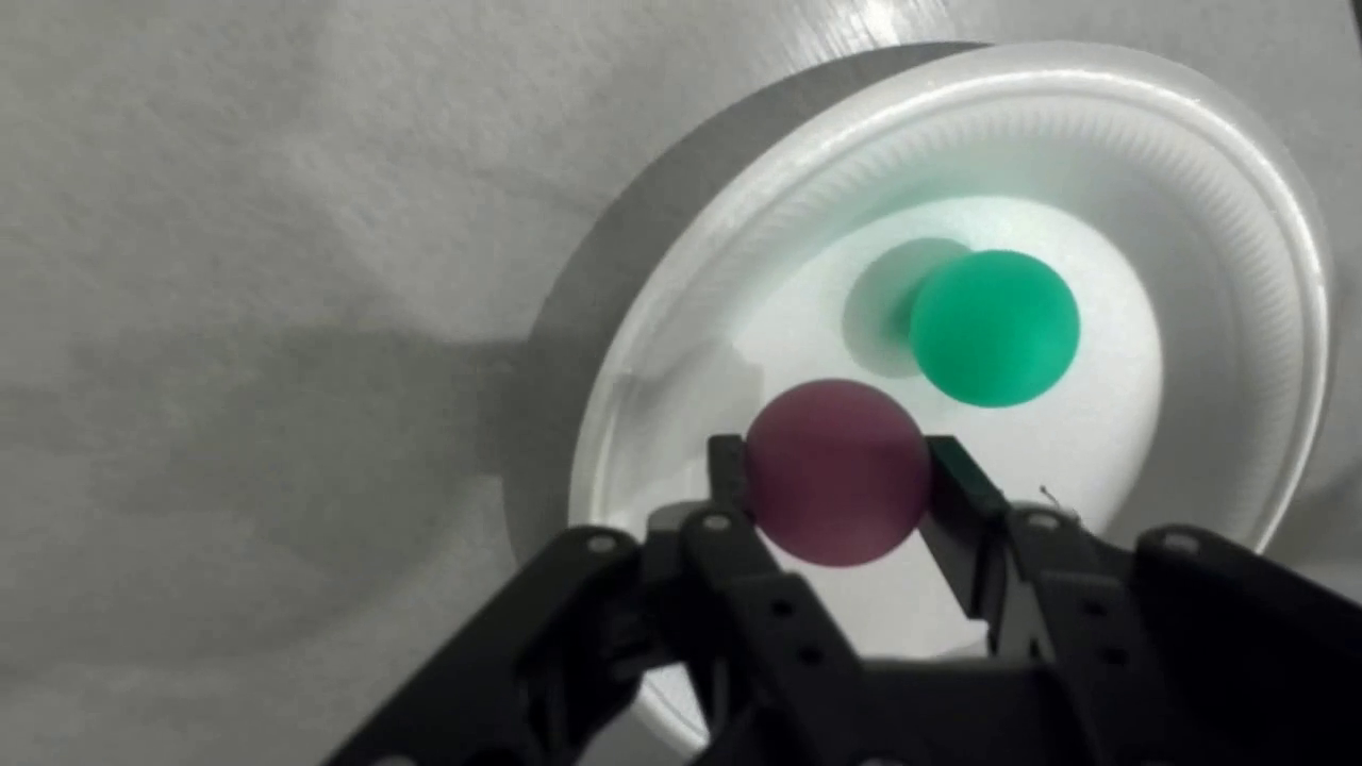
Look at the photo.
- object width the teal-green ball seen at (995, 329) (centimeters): 4
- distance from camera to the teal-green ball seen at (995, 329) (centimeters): 18
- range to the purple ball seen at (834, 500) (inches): 6
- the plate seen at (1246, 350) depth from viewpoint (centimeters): 22
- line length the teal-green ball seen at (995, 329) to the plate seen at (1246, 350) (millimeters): 98
